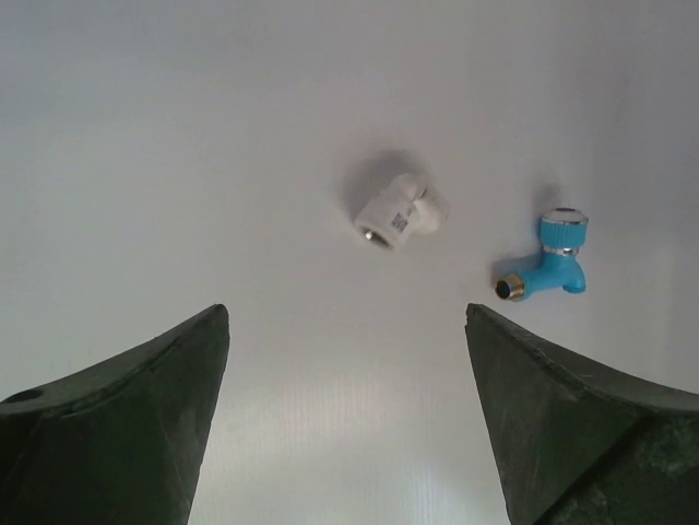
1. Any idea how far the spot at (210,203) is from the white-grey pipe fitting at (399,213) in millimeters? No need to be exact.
119 mm
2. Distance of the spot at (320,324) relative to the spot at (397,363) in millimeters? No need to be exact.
76 mm
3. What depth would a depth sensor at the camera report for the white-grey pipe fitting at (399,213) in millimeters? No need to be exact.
279 mm
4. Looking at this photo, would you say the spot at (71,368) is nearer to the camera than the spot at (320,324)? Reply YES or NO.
YES
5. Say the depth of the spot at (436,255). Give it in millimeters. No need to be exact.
341 mm
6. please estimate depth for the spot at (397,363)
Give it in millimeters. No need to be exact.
336 mm
